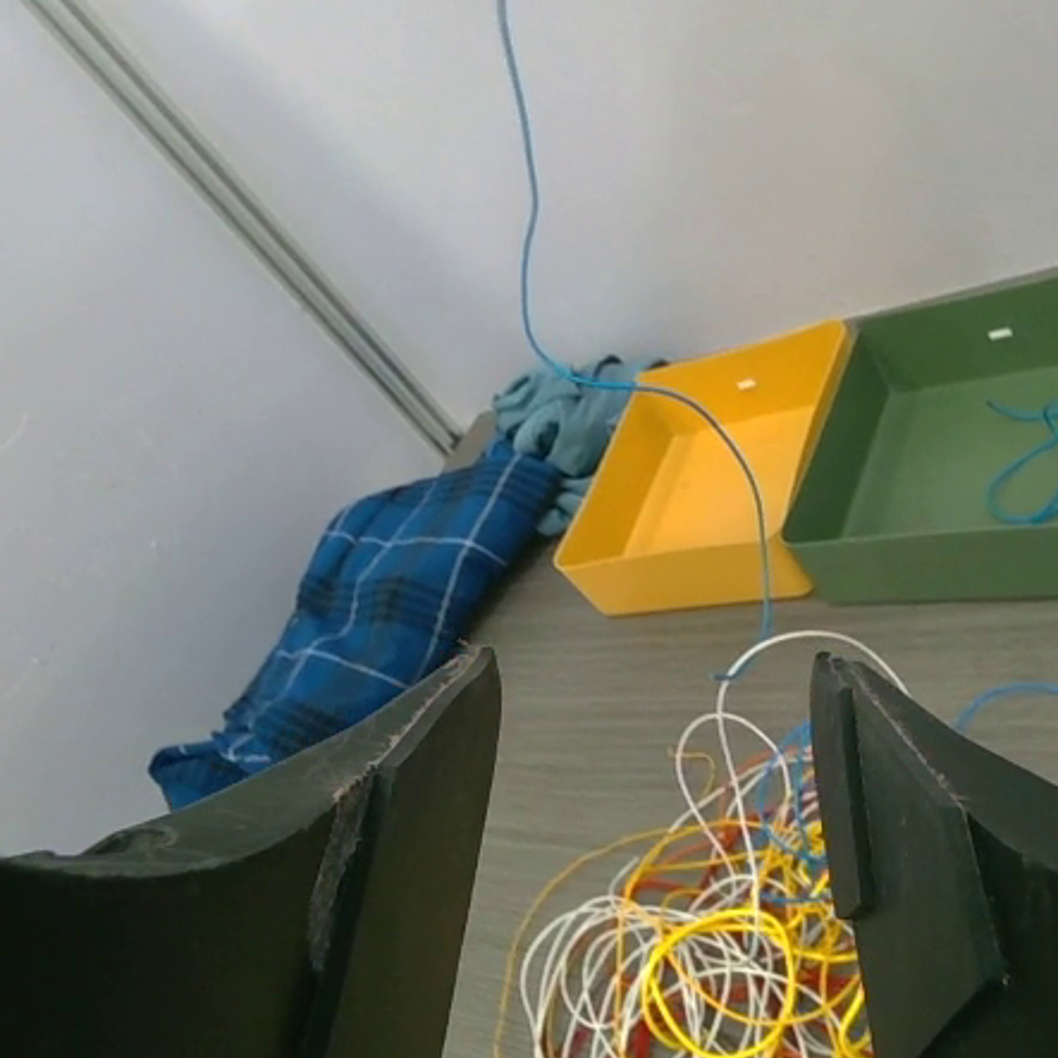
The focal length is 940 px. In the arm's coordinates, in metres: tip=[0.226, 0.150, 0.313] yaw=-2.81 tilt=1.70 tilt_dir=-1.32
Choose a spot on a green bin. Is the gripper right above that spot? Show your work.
Green bin: at (930, 555)
Going straight down, the gripper lands: below the picture
Offset right in the picture ~ 0.010 m
Offset up in the picture ~ 0.275 m
Picture right, in the arm's axes = (cos(yaw), sin(yaw)) = (cos(-2.81), sin(-2.81)) = (-0.946, -0.326)
Picture up, in the arm's axes = (-sin(yaw), cos(yaw)) = (0.326, -0.946)
Move = offset right * picture right + offset up * picture up = 0.010 * (-0.946, -0.326) + 0.275 * (0.326, -0.946) = (0.080, -0.263) m
Target = tip + move = (0.226, 0.150) + (0.080, -0.263) = (0.306, -0.113) m
Distance to move = sqrt(0.080**2 + (-0.263)**2) = 0.275 m
Lined up (within 0.02 m)? 0.275 >= 0.02, so no
